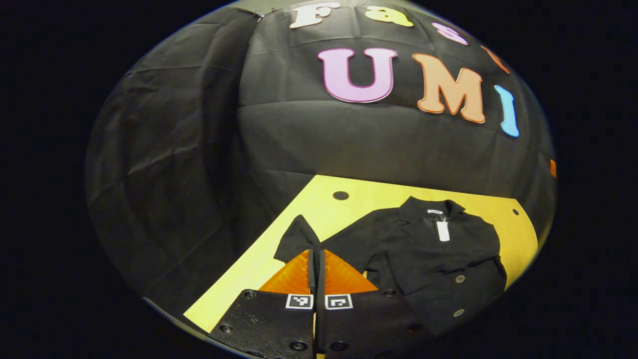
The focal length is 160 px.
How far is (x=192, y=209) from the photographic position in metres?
0.406

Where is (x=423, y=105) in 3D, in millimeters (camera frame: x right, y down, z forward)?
(362, -297, 397)

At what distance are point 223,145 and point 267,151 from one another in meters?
0.212

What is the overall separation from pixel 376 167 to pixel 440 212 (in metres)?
0.311

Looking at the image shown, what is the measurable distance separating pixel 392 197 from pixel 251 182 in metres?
0.680

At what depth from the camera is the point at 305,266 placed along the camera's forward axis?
0.106 metres

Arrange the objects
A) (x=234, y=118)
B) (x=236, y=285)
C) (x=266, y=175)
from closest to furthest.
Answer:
(x=236, y=285)
(x=234, y=118)
(x=266, y=175)

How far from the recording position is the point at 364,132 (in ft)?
1.712

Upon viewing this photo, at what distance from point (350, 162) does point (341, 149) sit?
69 mm

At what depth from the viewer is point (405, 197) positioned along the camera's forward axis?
0.470 metres

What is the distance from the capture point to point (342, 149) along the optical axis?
581 millimetres

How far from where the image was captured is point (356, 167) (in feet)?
1.980

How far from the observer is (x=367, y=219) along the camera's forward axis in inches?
14.45

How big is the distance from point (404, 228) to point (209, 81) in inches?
32.67

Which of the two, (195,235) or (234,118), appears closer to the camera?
(195,235)

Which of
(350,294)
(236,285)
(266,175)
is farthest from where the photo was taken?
(266,175)

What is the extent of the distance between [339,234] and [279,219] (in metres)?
0.166

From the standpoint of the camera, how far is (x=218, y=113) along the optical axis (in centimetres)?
47.9

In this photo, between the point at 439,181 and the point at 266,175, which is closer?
the point at 439,181

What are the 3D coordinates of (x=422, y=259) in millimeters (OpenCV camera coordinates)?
(206, 176, 226)

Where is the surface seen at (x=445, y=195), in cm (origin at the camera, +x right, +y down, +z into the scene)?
(48.3, 5.9, 45.5)

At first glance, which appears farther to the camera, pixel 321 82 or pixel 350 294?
pixel 321 82

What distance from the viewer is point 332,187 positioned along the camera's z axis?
1.841 ft
